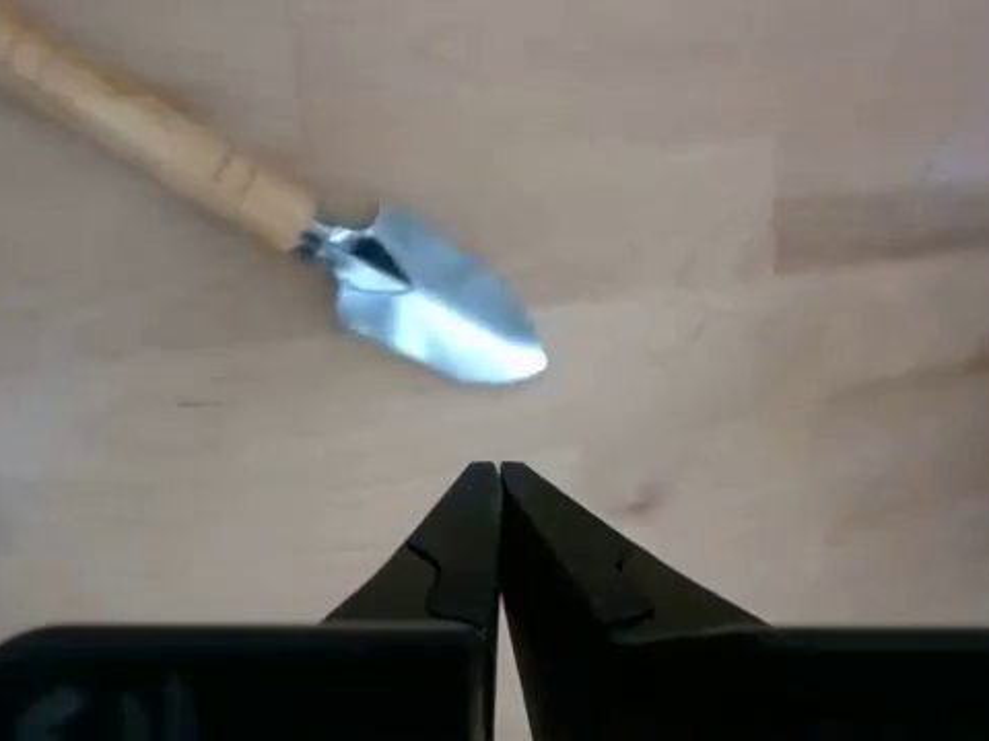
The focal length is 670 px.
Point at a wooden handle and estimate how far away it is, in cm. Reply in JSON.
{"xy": [5, 48], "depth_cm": 14.9}
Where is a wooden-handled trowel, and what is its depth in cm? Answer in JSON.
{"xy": [427, 301], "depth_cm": 18.9}
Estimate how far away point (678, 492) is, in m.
0.228
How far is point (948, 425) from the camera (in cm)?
25.5
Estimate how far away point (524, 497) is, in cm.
8.9
